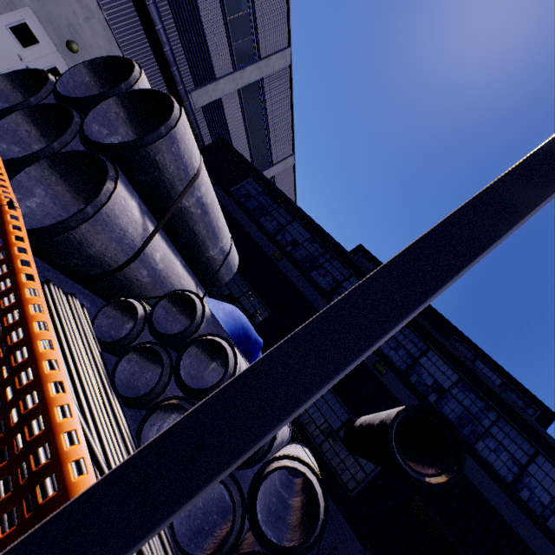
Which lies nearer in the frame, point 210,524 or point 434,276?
point 434,276

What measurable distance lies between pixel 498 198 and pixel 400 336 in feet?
33.5

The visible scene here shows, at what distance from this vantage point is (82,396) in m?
3.28

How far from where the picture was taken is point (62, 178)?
5355 millimetres

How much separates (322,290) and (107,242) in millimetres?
8098

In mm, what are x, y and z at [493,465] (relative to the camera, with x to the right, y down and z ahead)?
(6384, 5539, 8188)

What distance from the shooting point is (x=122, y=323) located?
563 cm

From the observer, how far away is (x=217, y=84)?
16875mm

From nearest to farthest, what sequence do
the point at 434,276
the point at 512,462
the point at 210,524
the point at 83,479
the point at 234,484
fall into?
the point at 434,276, the point at 83,479, the point at 234,484, the point at 210,524, the point at 512,462

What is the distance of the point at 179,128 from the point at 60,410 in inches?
198

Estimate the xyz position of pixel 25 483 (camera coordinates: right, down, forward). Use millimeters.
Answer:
(-981, 802, 1081)

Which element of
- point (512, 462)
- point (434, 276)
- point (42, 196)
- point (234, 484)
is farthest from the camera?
point (512, 462)

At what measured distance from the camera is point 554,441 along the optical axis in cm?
809

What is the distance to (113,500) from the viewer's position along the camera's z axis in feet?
2.23

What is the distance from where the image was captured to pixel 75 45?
12219mm

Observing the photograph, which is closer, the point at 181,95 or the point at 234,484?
the point at 234,484

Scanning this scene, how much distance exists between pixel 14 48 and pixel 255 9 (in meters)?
11.9

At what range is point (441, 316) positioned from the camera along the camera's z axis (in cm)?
1336

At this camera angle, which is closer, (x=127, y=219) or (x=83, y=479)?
(x=83, y=479)

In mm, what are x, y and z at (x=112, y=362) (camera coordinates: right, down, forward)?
(-2902, 1501, 4875)

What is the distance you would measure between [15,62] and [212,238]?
12752 mm

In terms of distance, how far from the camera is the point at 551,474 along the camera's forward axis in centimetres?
797

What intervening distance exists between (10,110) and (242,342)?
711cm
